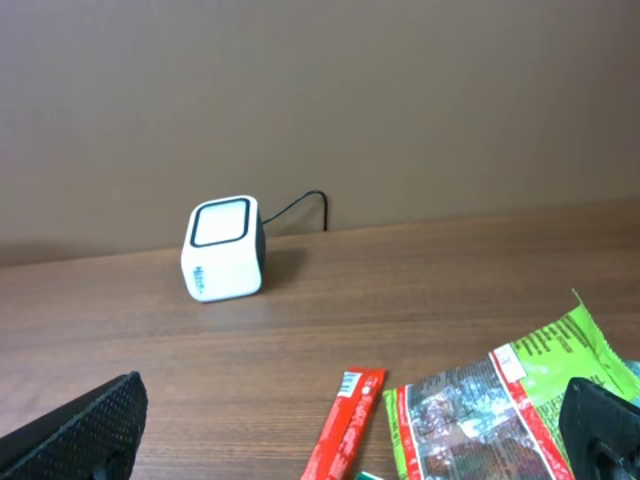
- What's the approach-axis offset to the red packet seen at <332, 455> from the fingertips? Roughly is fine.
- 5 inches or so.
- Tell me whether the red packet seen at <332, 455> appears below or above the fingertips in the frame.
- In the frame, the red packet seen at <332, 455> is below the fingertips.
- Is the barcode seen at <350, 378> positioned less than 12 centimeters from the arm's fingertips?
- No
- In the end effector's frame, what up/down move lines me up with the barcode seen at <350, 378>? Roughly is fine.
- Go 7 inches down.
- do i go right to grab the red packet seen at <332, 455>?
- No
